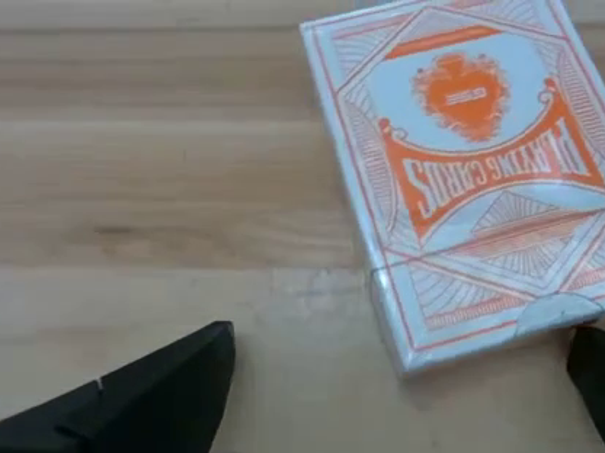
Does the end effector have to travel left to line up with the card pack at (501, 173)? no
